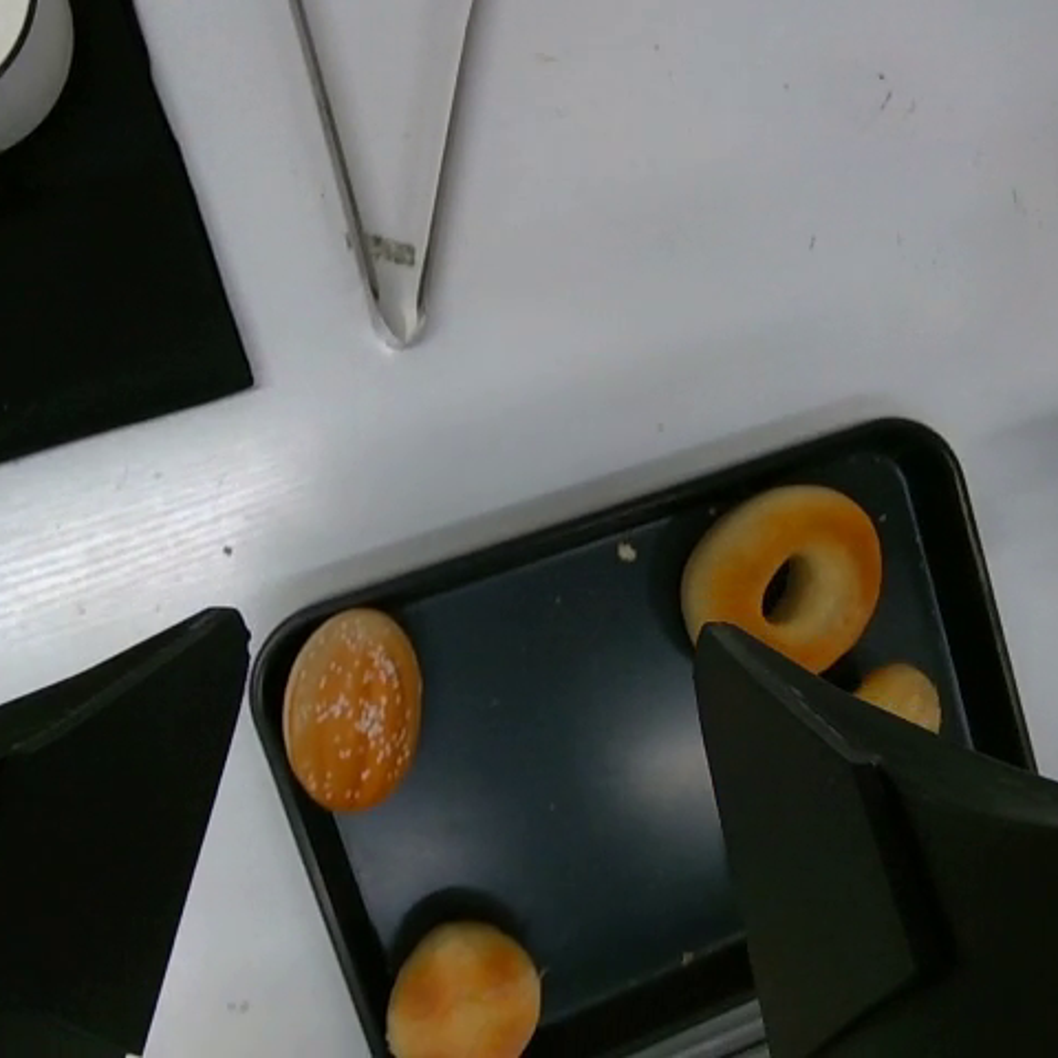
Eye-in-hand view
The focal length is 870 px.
### What gripper opening do I need for the round orange bun? Report lengths in metres. Digits only.
0.054

### camera to the round orange bun distance pls
Report lengths in metres. Digits only.
0.333

### I'd like the real length of the round orange bun, please. Report lengths in metres. Digits only.
0.080

### How far apart are the round orange bun seen at (x=351, y=708) and the matt black mat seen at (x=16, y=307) in real space, point to point? Report lengths in metres. Digits only.
0.206

